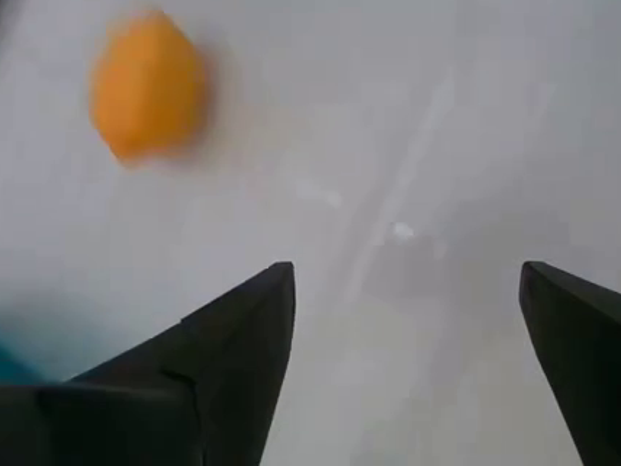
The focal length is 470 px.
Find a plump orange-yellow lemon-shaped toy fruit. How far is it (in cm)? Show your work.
Pixel: (150, 73)
Edges: (122, 27), (171, 147)
Apparent size = sqrt((171 - 122)**2 + (147 - 27)**2) = 130 px
Physical size ~ 6.1 cm
Distance from the camera = focal length * physical size / apparent size = 470 * 6.1 / 130 = 22.1 cm
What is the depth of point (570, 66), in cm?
21.8
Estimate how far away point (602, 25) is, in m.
0.215
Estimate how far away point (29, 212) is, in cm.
28.7
